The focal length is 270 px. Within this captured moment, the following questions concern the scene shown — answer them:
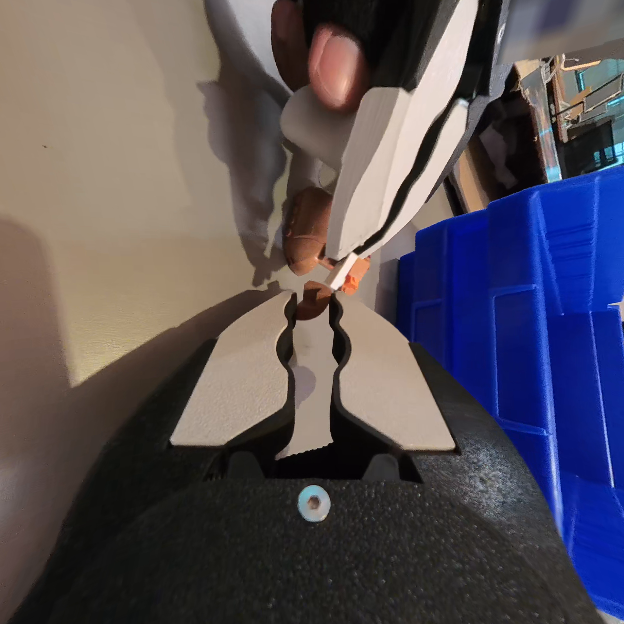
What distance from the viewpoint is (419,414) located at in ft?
0.232

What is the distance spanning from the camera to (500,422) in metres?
0.144

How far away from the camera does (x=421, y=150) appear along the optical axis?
0.386 feet

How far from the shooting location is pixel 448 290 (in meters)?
0.193

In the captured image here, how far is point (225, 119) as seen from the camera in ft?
0.491

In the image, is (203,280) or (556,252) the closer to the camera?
(203,280)

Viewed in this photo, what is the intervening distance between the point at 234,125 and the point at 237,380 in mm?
145

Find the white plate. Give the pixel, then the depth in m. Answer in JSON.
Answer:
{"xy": [341, 274], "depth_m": 0.109}

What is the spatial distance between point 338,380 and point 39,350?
3.98 inches

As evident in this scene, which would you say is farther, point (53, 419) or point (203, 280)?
point (203, 280)

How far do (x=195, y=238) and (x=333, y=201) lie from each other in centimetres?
7.1

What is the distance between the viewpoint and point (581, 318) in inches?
13.39

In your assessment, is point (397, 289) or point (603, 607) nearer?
point (603, 607)

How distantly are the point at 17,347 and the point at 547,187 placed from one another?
10.29 inches

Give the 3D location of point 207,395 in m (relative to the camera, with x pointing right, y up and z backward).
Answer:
(-0.028, -0.023, -0.075)

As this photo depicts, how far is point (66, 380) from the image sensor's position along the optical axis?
9.7cm

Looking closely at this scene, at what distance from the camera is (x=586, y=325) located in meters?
0.336

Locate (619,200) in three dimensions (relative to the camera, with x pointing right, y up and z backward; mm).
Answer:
(186, 67, -164)
